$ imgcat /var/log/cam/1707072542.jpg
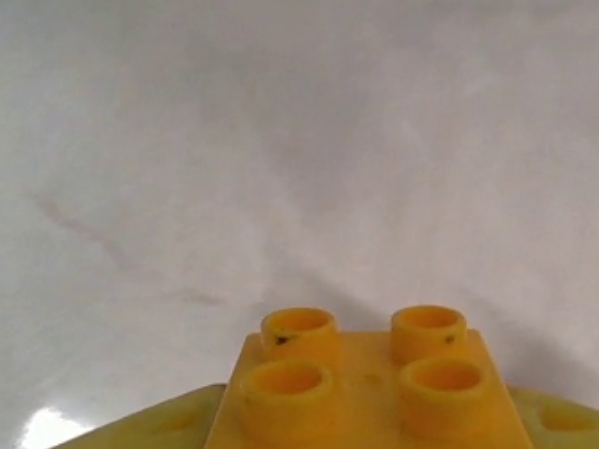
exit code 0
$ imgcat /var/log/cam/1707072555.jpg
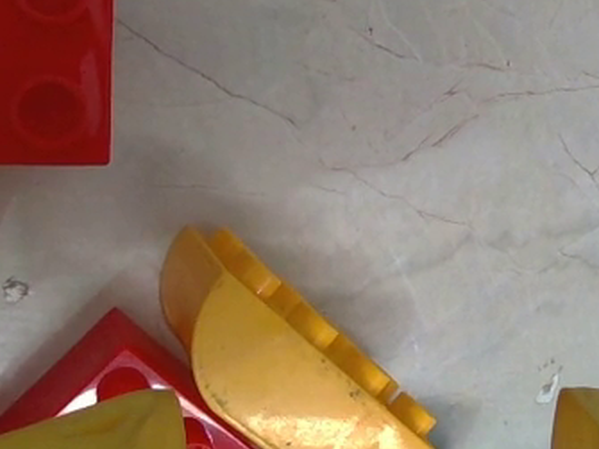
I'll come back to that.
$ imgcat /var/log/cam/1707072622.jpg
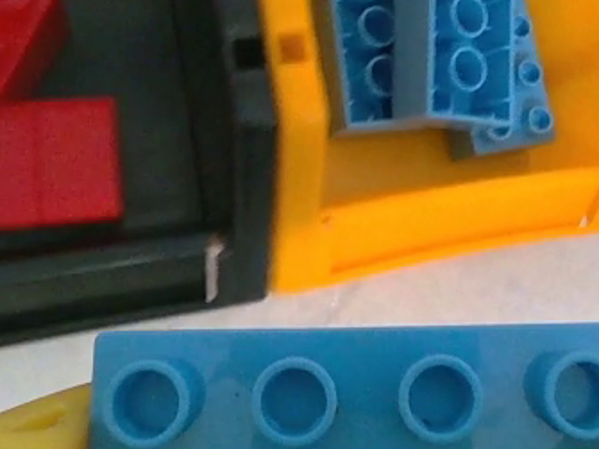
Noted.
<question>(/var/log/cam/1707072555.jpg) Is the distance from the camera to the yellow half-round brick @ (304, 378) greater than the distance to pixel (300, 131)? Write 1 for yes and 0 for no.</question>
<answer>0</answer>
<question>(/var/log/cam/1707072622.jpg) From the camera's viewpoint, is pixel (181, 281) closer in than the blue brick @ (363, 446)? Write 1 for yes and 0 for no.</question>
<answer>0</answer>
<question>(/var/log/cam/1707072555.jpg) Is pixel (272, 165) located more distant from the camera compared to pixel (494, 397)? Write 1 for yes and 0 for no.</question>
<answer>0</answer>
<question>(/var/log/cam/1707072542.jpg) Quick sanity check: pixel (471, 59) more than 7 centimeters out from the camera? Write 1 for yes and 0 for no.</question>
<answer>1</answer>
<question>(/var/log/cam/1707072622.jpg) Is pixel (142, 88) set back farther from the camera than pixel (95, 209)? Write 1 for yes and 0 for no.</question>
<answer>1</answer>
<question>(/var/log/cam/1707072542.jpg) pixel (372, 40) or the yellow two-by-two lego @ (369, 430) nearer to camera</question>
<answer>That would be the yellow two-by-two lego @ (369, 430).</answer>
